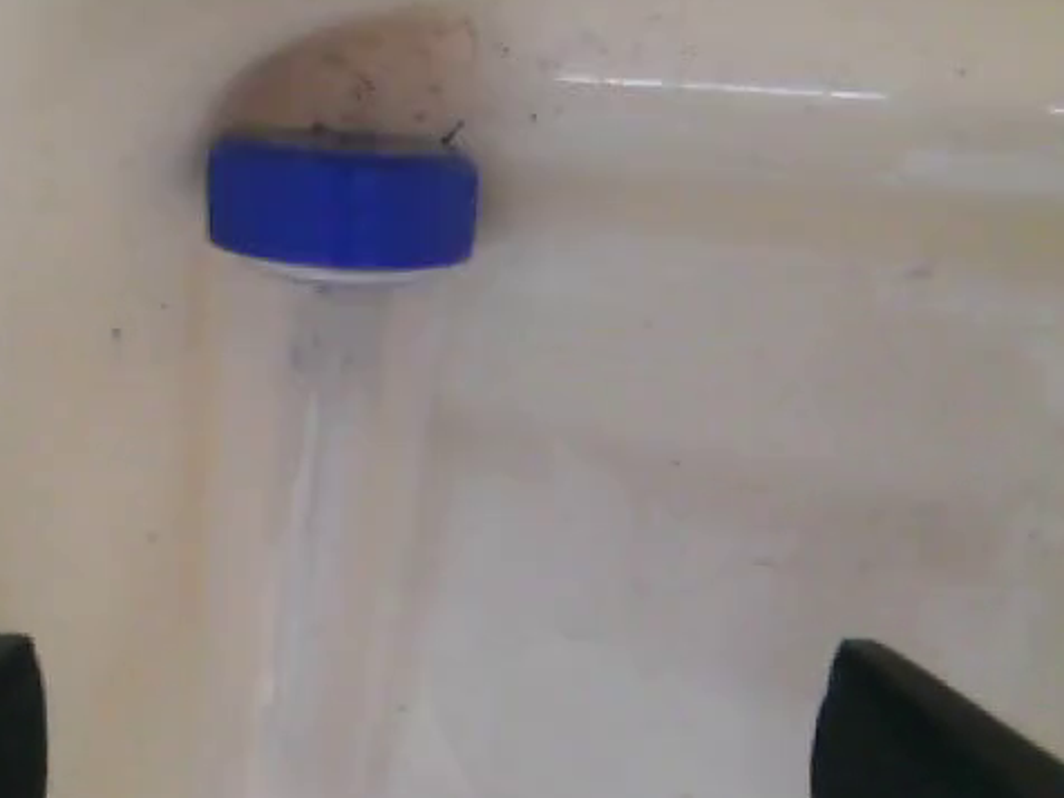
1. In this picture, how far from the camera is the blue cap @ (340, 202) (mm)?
It's 123 millimeters away.
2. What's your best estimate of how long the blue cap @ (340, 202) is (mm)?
Around 32 millimeters long.
